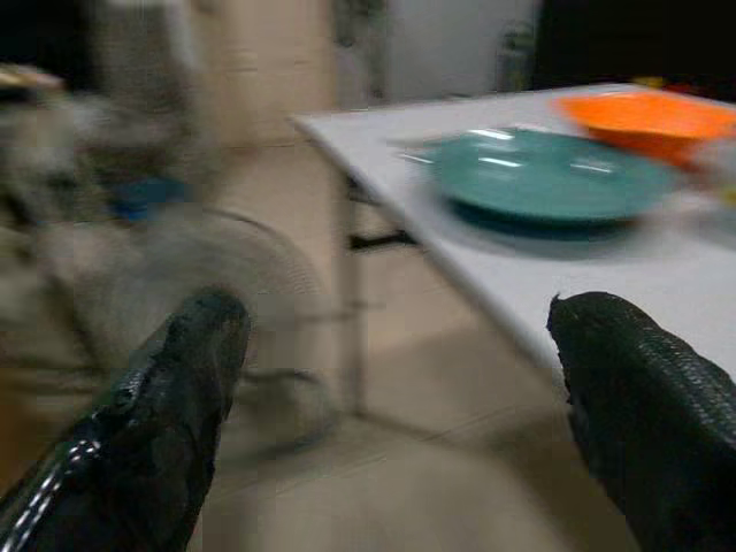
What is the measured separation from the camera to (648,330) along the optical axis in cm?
7.5

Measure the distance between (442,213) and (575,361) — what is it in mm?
352

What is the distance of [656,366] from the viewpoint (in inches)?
2.71

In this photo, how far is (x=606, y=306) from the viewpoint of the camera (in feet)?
0.276

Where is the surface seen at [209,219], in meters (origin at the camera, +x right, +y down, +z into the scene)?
(-0.297, -0.098, 0.874)

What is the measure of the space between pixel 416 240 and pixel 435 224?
0.074ft

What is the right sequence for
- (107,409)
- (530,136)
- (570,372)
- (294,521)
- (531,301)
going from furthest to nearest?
(294,521) → (530,136) → (531,301) → (570,372) → (107,409)

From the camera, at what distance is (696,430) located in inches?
2.41

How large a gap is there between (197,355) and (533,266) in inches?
12.59

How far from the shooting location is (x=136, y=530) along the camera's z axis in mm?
62

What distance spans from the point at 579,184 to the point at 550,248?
4.10 inches

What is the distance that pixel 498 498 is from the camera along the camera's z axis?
34.55 inches

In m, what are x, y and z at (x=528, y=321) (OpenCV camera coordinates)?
(0.104, 0.032, 0.304)

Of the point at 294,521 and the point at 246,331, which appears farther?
the point at 294,521

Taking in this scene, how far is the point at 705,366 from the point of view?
0.067 m

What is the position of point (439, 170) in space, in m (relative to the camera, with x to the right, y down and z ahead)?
(0.070, -0.099, 0.459)

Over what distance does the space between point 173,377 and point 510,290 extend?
29.3 centimetres

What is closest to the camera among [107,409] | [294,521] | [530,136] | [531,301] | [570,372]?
[107,409]

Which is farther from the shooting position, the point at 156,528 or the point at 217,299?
the point at 217,299

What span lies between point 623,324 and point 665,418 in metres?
0.017

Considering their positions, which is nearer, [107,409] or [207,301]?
[107,409]

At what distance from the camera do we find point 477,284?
340mm

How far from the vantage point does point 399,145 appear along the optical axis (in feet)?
1.983
